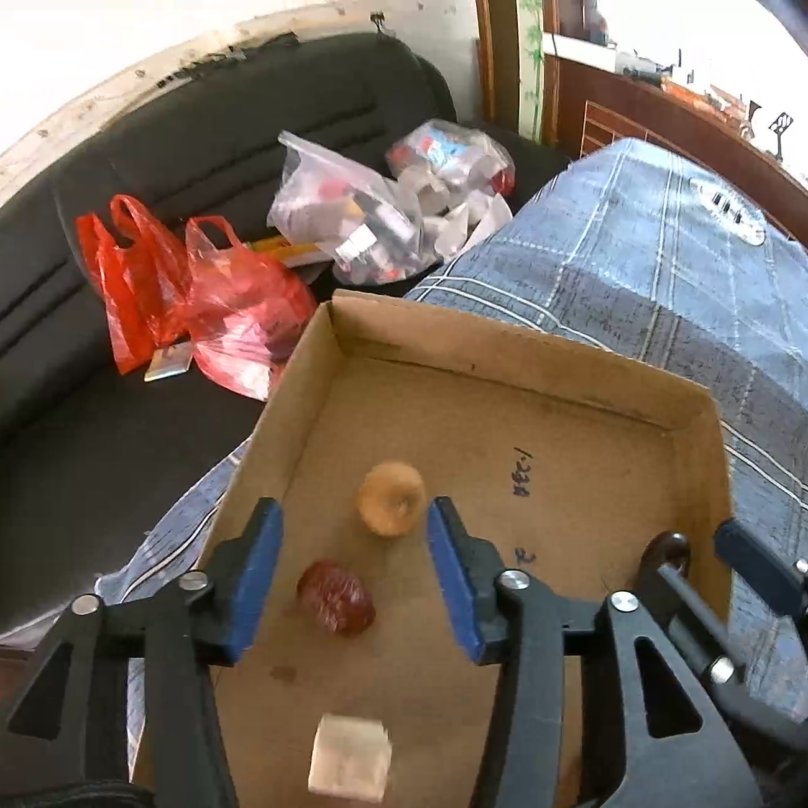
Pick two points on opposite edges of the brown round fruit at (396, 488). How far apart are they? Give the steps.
Actual size ≈ 2.8 cm
Edge pixels: (375, 532), (408, 465)
Size in the image = √((408 - 375)² + (532 - 465)²) = 75 px
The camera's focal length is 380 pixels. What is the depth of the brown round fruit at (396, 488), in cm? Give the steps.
Distance = focal length × actual size / size in the image = 380 × 2.8 / 75 = 14.2 cm
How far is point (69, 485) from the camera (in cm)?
61.9
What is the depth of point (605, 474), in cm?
15.0
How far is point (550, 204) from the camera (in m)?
0.267
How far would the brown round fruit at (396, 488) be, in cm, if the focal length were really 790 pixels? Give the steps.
Distance = focal length × actual size / size in the image = 790 × 2.8 / 75 = 29.5 cm
